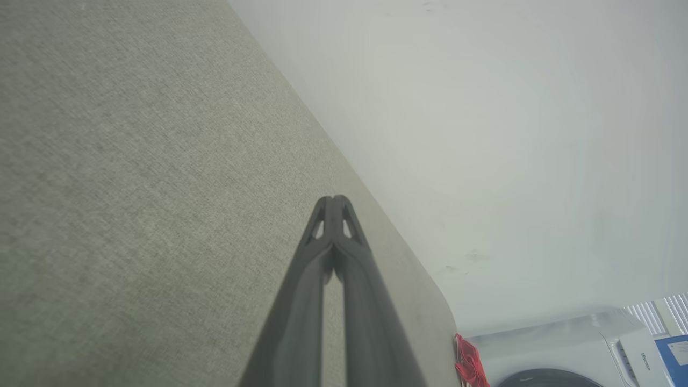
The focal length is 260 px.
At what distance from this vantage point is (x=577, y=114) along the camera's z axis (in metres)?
0.579

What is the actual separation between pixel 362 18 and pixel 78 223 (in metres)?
0.562

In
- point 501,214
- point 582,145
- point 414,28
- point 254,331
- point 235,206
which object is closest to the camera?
point 254,331

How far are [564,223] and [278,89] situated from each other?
86.7 cm

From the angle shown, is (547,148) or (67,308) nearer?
(67,308)

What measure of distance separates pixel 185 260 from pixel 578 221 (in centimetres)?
96.6

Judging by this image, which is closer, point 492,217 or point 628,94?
point 628,94

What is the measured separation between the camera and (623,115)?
1.856ft

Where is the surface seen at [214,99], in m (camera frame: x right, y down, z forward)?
(-0.116, -0.076, 0.232)

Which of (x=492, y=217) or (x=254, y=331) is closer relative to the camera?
(x=254, y=331)

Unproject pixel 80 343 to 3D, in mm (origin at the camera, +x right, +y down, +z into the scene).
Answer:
(-123, 74, 113)

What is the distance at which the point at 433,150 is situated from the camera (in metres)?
0.671

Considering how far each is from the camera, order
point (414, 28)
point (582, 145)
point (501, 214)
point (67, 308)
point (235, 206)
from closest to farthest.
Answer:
1. point (67, 308)
2. point (235, 206)
3. point (414, 28)
4. point (582, 145)
5. point (501, 214)

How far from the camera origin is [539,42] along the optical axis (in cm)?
51.2

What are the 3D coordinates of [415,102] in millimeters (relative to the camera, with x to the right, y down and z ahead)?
(163, -191, 608)

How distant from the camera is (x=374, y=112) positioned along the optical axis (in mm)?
633

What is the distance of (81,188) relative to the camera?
0.432 feet

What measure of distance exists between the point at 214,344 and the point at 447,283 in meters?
0.965

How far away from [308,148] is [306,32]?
35.5 cm

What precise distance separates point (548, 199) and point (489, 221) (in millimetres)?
161

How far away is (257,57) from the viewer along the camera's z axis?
12.83 inches

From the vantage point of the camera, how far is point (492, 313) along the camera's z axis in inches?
40.87

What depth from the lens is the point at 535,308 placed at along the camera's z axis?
3.210 ft
